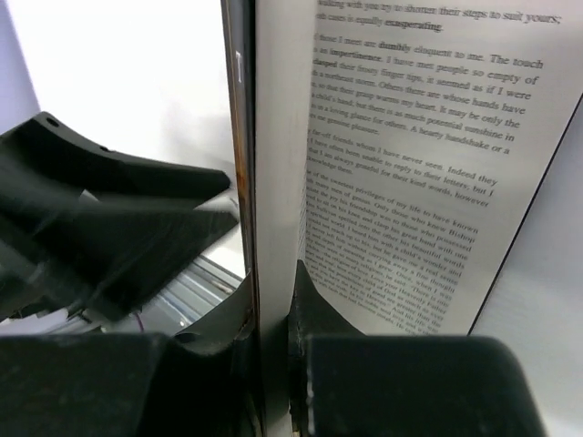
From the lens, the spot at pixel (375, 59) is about 0.16 m away.
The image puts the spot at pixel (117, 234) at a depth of 0.18 m.
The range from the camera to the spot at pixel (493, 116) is 0.13 m.
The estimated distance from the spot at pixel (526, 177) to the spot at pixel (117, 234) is 0.18 m.
